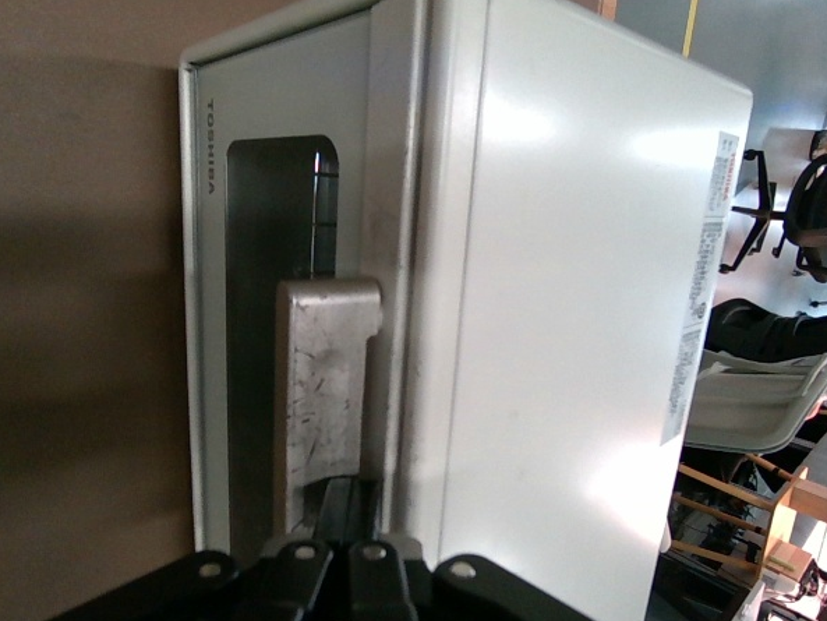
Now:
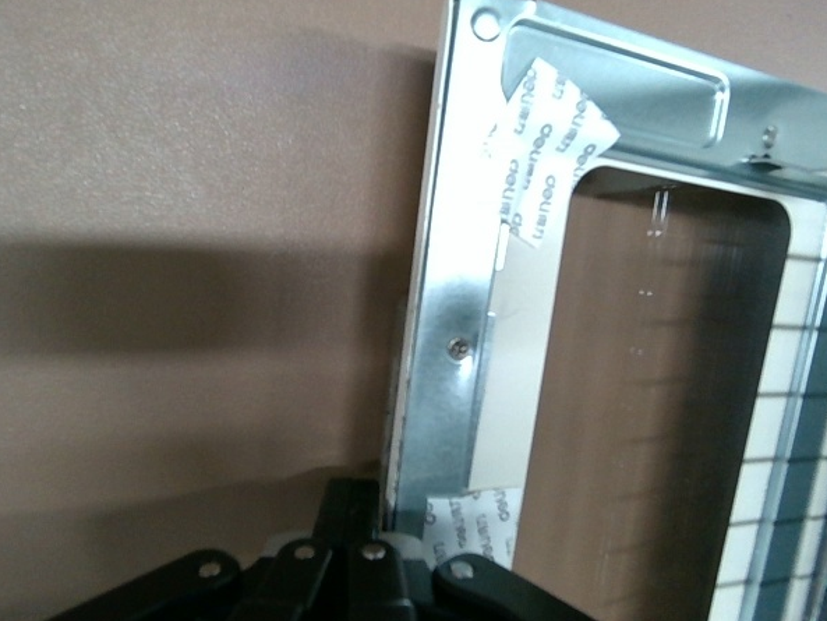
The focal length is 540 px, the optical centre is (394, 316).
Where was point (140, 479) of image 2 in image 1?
out of view
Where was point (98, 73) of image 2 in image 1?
out of view
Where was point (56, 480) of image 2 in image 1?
out of view
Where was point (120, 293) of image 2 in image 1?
out of view
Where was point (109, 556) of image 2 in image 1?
out of view
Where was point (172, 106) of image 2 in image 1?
out of view
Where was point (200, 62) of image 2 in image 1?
out of view
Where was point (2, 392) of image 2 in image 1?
out of view
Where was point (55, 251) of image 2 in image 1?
out of view
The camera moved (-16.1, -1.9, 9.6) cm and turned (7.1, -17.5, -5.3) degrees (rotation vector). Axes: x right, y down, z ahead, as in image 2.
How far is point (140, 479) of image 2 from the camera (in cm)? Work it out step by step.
Same point in image 1: out of view, so can't triangulate
Depth by eye ≈ 14.6 cm
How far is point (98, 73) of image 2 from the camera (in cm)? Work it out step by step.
Same point in image 1: out of view, so can't triangulate
Depth by eye ≈ 12.7 cm
